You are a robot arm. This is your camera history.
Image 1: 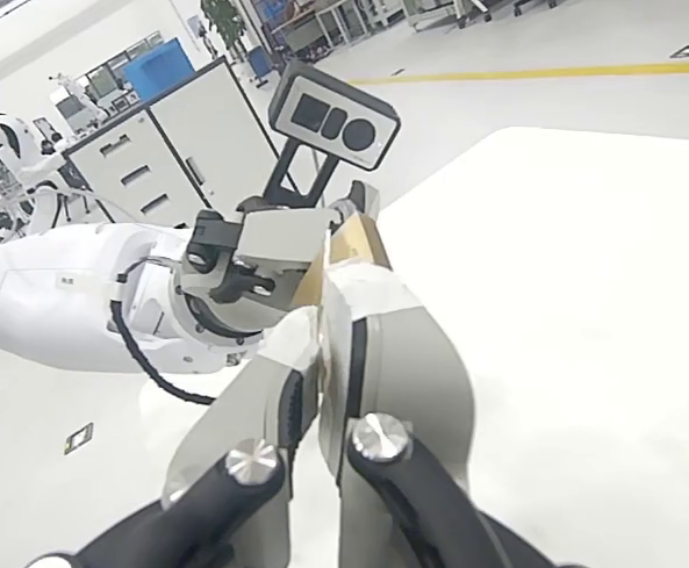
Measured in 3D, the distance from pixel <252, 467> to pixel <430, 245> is 542 millimetres.
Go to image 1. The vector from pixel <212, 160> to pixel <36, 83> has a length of 4708 millimetres.
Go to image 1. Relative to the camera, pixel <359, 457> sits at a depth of 84 millimetres.
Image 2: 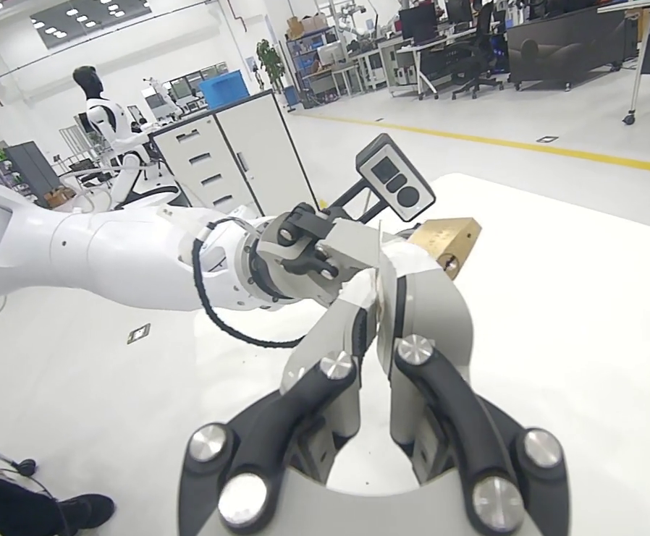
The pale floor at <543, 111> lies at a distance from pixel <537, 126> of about 401 millimetres.
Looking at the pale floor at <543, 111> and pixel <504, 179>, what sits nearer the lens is pixel <504, 179>.
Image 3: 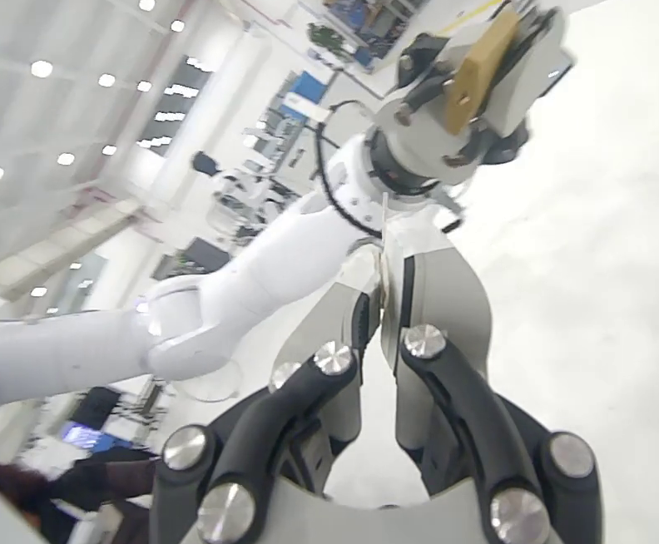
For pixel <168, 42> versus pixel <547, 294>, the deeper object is pixel <168, 42>.
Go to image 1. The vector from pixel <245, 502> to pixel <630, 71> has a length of 2982 millimetres.
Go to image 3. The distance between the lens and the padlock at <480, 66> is 143 millimetres.
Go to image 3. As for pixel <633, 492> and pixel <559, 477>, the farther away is pixel <633, 492>.
